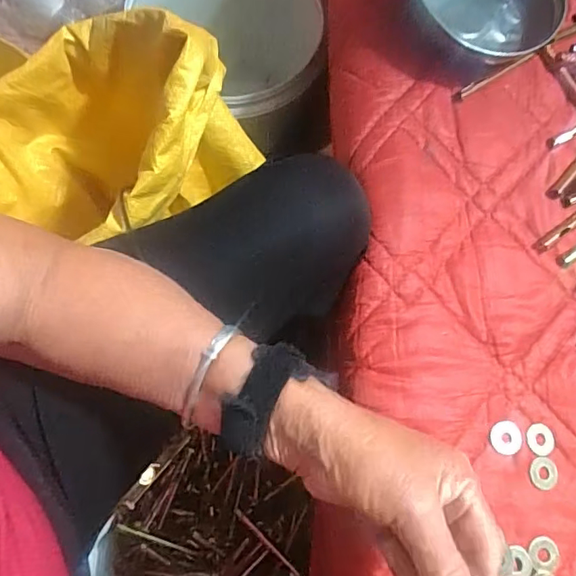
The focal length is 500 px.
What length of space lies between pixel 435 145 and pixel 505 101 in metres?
0.084

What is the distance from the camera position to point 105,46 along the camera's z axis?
1.637ft

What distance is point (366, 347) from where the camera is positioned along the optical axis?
37.9 cm

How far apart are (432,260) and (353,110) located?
0.491 feet

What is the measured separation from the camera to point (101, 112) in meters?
0.592

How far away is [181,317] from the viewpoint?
309mm

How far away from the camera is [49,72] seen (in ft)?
1.744

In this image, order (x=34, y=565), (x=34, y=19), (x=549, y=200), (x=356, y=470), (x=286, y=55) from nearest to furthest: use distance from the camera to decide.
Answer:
1. (x=356, y=470)
2. (x=34, y=565)
3. (x=549, y=200)
4. (x=34, y=19)
5. (x=286, y=55)

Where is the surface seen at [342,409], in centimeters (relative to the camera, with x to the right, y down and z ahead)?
(3.1, 6.6, 27.9)

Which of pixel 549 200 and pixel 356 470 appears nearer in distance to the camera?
pixel 356 470

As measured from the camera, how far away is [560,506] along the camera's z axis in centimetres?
35.4

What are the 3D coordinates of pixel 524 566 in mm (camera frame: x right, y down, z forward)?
(159, 186, 342)

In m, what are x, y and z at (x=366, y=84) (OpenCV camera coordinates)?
(0.070, -0.183, 0.432)

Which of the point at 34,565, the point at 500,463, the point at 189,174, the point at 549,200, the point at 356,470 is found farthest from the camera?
the point at 189,174

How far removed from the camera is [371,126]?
41.9 centimetres

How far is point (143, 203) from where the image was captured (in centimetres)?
45.0

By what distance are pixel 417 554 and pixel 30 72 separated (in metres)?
0.554

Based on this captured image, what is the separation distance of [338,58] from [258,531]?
1.744 ft

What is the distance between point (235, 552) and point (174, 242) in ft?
1.323

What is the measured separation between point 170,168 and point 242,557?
0.448 meters

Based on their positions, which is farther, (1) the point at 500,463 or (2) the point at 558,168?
(2) the point at 558,168

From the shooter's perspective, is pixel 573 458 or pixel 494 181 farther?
pixel 494 181

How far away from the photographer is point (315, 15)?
0.831m
